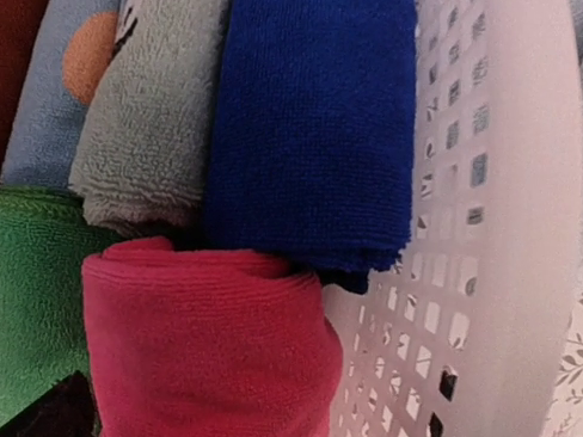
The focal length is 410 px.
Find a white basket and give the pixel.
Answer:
[478, 215]

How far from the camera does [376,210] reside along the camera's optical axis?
10.0cm

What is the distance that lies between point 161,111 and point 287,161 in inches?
1.67

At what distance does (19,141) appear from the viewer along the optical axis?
13.0 centimetres

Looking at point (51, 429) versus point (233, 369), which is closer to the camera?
point (51, 429)

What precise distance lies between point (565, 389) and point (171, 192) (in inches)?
7.25

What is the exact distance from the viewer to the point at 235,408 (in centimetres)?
9.5

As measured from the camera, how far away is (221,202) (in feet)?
0.368

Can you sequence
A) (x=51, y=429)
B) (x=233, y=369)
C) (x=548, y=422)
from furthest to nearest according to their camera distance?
(x=548, y=422) → (x=233, y=369) → (x=51, y=429)

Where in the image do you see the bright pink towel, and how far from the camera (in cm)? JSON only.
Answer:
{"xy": [203, 376], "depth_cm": 9.3}

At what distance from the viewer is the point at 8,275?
0.377 ft

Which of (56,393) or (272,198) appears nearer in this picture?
(56,393)

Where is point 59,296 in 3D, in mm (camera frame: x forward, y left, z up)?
(116, 75, -27)

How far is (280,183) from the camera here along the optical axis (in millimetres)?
104

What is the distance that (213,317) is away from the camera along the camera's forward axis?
0.092 metres

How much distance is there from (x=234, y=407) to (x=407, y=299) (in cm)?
5.1

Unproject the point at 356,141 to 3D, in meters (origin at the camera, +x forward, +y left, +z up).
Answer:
(0.101, -0.017, 0.019)

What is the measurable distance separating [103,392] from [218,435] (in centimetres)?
3.3

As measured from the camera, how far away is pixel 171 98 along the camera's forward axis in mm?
114
